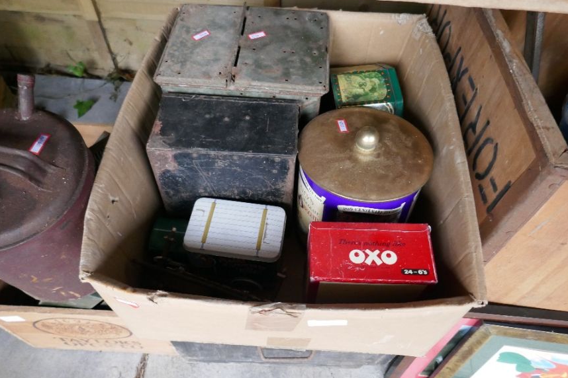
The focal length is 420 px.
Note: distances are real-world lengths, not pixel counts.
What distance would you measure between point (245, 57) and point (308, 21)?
237 millimetres

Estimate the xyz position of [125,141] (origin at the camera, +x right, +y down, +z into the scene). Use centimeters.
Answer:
(-37, -11, 97)

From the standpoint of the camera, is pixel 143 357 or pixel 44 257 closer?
pixel 44 257

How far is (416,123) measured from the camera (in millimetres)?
1159

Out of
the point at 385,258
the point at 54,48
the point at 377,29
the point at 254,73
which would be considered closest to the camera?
the point at 385,258

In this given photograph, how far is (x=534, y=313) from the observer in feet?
3.38

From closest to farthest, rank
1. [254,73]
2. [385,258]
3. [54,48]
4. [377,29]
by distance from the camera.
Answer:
[385,258] → [254,73] → [377,29] → [54,48]

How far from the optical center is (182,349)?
3.85 feet

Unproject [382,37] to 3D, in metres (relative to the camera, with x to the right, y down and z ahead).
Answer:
(0.29, -0.45, 1.23)

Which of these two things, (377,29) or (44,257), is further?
(377,29)

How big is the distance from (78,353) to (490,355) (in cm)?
128

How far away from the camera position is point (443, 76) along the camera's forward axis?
1021mm

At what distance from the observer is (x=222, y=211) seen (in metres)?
1.04

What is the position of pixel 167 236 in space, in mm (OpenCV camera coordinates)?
(-301, 122, 1076)

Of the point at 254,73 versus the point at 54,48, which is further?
the point at 54,48

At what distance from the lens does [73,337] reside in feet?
4.21

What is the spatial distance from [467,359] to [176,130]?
3.14ft

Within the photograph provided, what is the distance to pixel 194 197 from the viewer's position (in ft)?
3.58

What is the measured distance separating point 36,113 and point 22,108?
0.13 feet

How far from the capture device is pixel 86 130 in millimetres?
1540

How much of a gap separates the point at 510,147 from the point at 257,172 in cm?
53

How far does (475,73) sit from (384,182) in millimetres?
351

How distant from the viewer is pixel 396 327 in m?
0.79
